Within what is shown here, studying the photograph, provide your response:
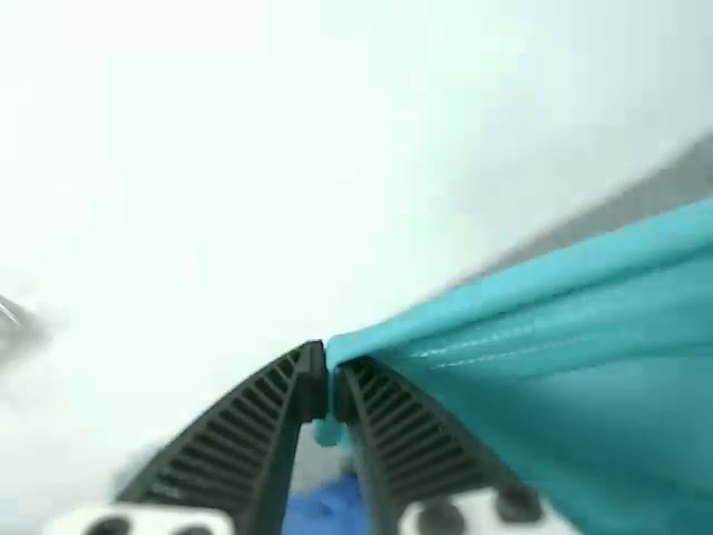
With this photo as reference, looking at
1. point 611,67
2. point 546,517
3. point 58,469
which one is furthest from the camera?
point 58,469

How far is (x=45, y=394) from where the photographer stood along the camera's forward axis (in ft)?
1.752

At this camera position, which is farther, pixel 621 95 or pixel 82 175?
pixel 621 95

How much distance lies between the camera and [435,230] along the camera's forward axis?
0.526m

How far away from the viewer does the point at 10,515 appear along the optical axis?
24.89 inches

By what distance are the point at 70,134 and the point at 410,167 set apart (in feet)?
0.930

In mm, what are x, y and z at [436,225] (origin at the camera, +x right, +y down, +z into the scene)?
(85, -45, 524)

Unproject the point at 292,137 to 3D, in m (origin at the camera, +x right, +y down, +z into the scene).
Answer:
(-0.053, -0.112, 0.428)

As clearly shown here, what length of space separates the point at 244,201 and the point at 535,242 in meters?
0.310

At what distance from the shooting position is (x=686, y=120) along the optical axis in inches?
20.05

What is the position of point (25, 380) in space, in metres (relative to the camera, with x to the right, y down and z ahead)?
(-0.338, 0.115, 0.518)

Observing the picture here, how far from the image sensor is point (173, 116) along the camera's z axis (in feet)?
1.289

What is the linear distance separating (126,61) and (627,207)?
471 mm

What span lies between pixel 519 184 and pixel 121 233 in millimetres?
383

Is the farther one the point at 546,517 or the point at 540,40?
the point at 540,40

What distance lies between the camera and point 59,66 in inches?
13.81

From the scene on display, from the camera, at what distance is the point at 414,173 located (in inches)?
18.86

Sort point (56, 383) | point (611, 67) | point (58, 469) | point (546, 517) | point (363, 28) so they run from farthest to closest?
point (58, 469), point (56, 383), point (611, 67), point (363, 28), point (546, 517)

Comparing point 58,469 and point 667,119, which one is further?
point 58,469

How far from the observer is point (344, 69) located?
1.329ft

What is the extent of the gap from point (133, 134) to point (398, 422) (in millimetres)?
371

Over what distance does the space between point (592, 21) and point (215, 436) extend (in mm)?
475

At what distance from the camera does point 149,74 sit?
1.214ft
